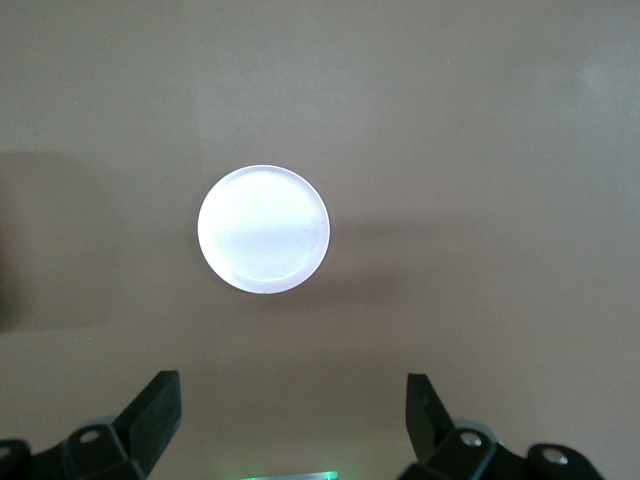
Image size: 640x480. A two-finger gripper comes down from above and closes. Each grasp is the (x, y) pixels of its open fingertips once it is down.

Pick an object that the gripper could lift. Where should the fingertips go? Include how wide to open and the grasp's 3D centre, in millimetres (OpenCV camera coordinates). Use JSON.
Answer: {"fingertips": [[306, 250], [327, 261]], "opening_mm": 36, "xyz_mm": [-8, 20, 572]}

